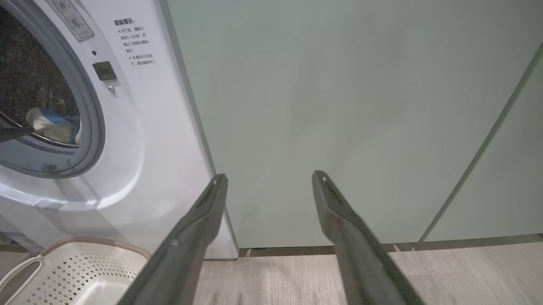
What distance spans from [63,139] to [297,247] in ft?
1.876

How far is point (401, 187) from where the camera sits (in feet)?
1.151

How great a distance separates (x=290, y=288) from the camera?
0.469 meters

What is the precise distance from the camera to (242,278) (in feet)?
1.612

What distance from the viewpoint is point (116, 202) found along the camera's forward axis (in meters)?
0.372

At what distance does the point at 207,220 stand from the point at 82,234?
22.38 inches

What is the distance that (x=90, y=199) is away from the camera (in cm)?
39.1

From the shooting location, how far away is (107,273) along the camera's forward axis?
48.1 cm

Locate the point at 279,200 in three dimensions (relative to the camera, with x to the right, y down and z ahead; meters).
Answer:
(0.016, 0.086, 0.367)

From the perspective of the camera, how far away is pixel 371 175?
0.333m

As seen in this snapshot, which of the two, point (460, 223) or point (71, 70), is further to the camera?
point (460, 223)

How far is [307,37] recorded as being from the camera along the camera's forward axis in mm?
214

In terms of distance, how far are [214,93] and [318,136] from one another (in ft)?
0.488

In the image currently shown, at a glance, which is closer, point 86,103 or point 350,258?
point 350,258

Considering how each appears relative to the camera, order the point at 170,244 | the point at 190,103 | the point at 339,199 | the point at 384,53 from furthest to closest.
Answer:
the point at 190,103, the point at 384,53, the point at 339,199, the point at 170,244

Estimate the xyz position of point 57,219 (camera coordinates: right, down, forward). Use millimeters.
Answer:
(-449, 141, 413)

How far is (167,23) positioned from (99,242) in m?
0.470
